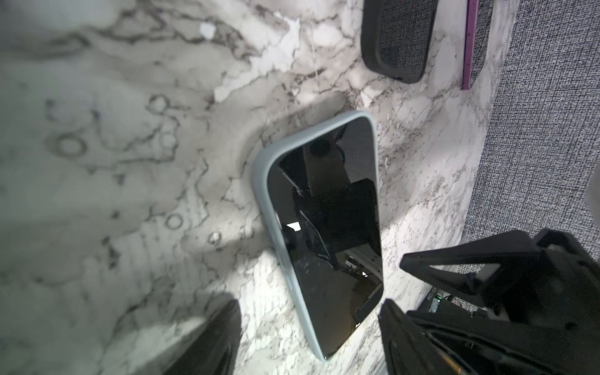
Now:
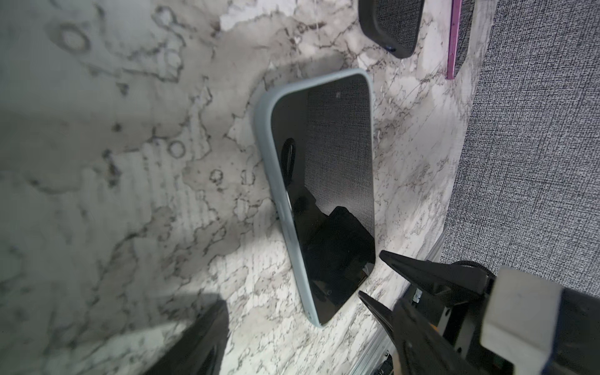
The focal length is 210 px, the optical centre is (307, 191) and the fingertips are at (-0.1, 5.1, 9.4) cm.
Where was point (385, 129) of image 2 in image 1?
[393, 154]
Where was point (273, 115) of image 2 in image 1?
[270, 173]
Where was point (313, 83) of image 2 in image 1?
[311, 136]
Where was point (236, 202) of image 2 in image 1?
[235, 257]
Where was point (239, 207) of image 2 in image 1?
[239, 261]
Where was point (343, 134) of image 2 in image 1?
[345, 170]
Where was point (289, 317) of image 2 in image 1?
[293, 353]
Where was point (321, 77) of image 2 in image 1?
[320, 127]
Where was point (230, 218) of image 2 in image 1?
[230, 274]
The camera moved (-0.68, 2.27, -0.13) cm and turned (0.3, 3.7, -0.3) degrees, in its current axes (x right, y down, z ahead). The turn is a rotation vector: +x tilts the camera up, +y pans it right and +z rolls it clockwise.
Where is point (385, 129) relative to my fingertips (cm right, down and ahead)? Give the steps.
Match in image 1: (393, 154)
Lens distortion: small
Corrected for the turn = (393, 154) rotated by (-0.3, -3.7, 0.3) degrees = (378, 156)
Parallax in y = 156 - 129 = 27 px
Pixels from centre = 156 - 191 = -35 px
Depth = (focal length * move down - pixels from centre * move ahead) / parallax = (210 * 2.27 - (-35) * (-0.13)) / 27 = (476.7 - 4.55) / 27 = 472.15 / 27 = 17.5 cm
Right of the camera ≈ 6.5 cm
Down from the camera ≈ -4.9 cm
From the fingertips = (right, down, depth) - fingertips = (6.5, -4.9, 17.5) - (-0.1, 5.1, 9.4) = (6.6, -10.0, 8.1) cm
Is that point where the fingertips would close? no
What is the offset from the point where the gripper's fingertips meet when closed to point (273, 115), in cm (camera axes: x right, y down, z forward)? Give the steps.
Match in image 1: (270, 173)
Lens distortion: small
Corrected for the turn = (270, 173) rotated by (-0.3, -3.7, 0.3) degrees = (256, 174)
Parallax in y = 174 - 115 = 59 px
Pixels from centre = 174 - 191 = -17 px
Depth = (focal length * move down - pixels from centre * move ahead) / parallax = (210 * 2.27 - (-17) * (-0.13)) / 59 = (476.7 - 2.21) / 59 = 474.49 / 59 = 8.0 cm
Right of the camera = (x - centre x) * depth / focal length = (273 - 307) * 8.0 / 210 = -1.3 cm
Down from the camera = (y - centre y) * depth / focal length = (115 - 191) * 8.0 / 210 = -2.9 cm
From the fingertips = (right, down, depth) - fingertips = (-1.3, -2.9, 8.0) - (-0.1, 5.1, 9.4) = (-1.2, -8.0, -1.4) cm
Is that point where the fingertips would close? no
